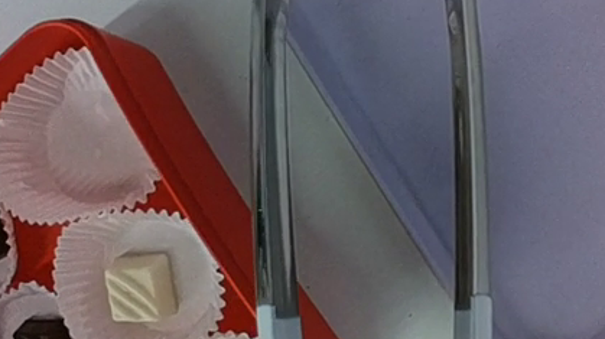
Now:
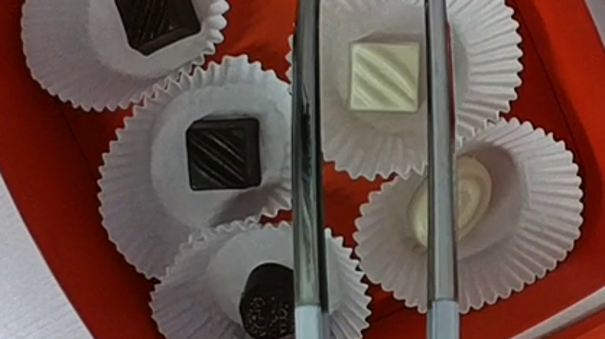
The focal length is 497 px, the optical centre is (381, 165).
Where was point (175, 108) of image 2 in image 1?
[10, 311]
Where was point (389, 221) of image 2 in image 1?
out of view
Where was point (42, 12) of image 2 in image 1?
out of view
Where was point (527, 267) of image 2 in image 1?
out of view
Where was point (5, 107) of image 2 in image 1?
out of view
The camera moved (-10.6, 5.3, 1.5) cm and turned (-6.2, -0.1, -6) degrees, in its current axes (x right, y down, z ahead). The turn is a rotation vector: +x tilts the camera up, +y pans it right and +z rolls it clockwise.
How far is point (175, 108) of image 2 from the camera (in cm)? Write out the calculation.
Same point in image 1: (10, 311)
Lens distortion: too large to triangulate
Depth by eye ≈ 17.8 cm
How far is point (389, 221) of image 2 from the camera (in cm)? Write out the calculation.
Same point in image 1: out of view, so can't triangulate
Depth by eye ≈ 17.8 cm
